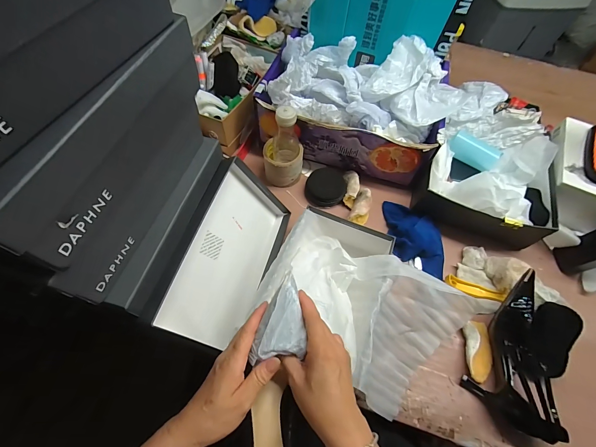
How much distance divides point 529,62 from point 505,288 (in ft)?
2.976

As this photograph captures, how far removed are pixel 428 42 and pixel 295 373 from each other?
73.9 cm

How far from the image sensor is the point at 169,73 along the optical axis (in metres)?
0.331

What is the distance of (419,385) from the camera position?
49.0 centimetres

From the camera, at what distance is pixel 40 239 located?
241 mm

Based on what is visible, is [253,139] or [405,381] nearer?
[405,381]

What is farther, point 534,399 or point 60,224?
point 534,399

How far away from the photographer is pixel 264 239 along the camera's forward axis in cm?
61.1

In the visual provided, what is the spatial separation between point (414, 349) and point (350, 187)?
354 millimetres

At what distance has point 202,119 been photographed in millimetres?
648

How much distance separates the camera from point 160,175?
38.8 centimetres

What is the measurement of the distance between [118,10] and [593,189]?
824 millimetres

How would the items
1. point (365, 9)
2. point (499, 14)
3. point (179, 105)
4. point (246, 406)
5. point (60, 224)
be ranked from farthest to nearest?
point (499, 14)
point (365, 9)
point (179, 105)
point (246, 406)
point (60, 224)

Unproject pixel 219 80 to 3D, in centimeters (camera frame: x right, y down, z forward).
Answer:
(-20.6, -37.6, 75.6)

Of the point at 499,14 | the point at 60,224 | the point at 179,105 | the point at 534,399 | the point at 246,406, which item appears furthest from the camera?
the point at 499,14

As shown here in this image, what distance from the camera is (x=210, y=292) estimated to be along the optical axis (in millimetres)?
485

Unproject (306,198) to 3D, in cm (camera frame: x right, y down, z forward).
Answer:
(2.1, -5.8, 67.1)

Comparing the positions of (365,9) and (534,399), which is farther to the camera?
(365,9)

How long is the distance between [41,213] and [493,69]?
52.50 inches

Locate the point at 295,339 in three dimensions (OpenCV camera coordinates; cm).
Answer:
(-0.3, 13.4, 33.1)

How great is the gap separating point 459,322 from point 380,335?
138 mm

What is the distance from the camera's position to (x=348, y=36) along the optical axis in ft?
2.266

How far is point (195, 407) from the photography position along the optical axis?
0.965 ft
